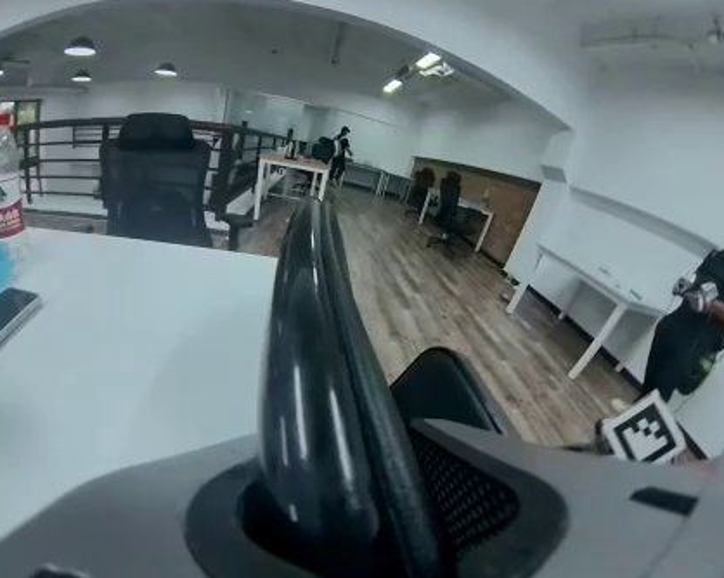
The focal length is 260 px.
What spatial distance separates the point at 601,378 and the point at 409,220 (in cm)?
424.2

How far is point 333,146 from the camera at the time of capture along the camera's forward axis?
4.86 metres

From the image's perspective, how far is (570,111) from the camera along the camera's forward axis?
2.21m

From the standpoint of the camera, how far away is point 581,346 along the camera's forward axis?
2.16 meters

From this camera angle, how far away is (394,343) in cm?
161.6

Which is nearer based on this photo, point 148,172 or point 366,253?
point 148,172

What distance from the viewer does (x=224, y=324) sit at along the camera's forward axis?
0.31 m

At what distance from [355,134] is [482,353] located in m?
5.49

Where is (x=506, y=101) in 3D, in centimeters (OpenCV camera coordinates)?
(254.9, -339.6, 372.7)

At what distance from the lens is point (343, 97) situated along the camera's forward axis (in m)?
5.06

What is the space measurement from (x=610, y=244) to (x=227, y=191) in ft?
13.29

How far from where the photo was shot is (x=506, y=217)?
12.409ft

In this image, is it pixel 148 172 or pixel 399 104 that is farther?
pixel 399 104

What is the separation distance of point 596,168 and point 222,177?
4.02 meters

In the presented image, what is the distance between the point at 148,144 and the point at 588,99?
426.2 centimetres

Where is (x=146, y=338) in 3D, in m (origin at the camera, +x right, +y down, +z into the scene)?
(-0.249, 0.056, 0.254)

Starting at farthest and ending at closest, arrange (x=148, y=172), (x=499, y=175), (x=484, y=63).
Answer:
(x=499, y=175) > (x=484, y=63) > (x=148, y=172)

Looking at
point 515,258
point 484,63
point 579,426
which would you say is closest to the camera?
point 579,426

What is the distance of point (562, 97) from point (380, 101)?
4061mm

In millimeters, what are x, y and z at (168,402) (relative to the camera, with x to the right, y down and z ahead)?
(-180, 104, 203)

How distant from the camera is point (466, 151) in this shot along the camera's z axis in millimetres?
4827

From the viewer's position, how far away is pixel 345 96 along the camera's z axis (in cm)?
504.0
